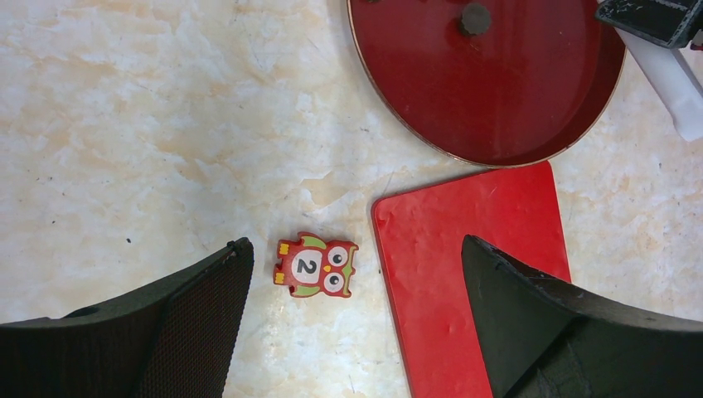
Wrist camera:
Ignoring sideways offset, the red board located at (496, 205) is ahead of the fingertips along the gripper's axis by 14.8 cm.
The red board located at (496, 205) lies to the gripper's right.
